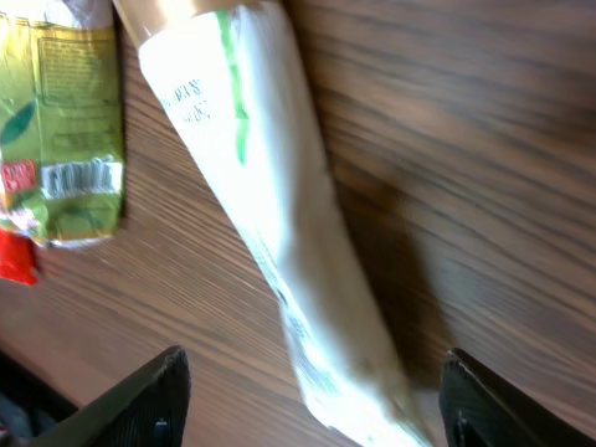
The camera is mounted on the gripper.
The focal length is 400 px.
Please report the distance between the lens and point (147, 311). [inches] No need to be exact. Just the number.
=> 10
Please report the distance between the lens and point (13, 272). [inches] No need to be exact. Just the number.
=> 11
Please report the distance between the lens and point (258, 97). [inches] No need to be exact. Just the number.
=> 5
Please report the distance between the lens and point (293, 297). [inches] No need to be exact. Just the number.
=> 6
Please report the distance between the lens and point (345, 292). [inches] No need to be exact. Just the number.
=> 6
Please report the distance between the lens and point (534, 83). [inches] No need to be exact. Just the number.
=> 5
